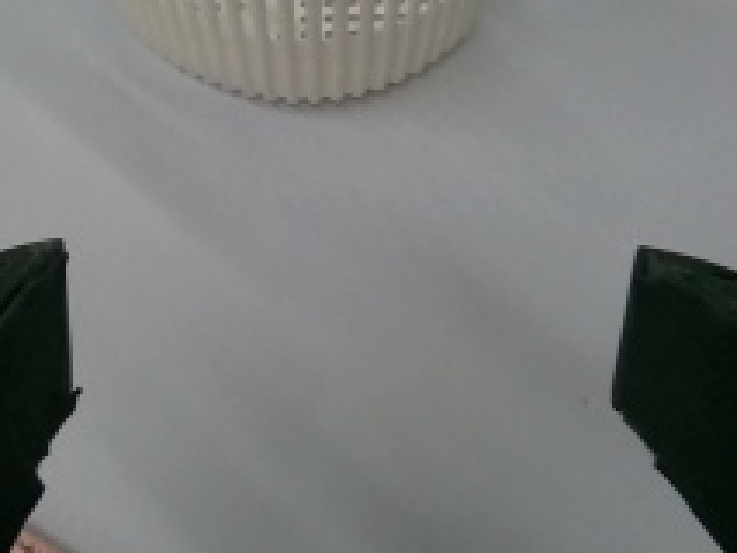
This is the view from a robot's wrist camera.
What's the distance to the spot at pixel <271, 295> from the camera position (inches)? 8 in.
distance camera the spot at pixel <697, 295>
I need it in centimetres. 9 cm.
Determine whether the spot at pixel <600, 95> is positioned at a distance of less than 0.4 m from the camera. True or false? True.
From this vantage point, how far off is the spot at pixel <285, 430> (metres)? 0.19 m.
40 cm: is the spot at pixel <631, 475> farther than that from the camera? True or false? False.
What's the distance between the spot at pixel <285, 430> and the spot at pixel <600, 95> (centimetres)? 15 cm.
